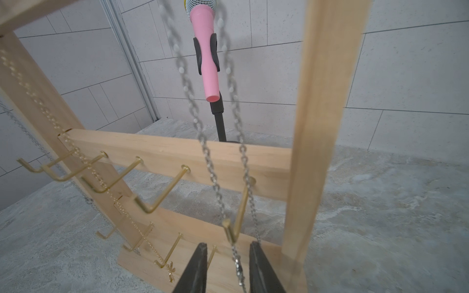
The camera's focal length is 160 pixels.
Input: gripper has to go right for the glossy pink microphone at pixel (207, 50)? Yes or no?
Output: No.
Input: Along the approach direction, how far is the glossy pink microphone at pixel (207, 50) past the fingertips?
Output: 22.4 cm.
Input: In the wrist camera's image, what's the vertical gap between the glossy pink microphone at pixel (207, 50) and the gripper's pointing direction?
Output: Up: 10.9 cm.
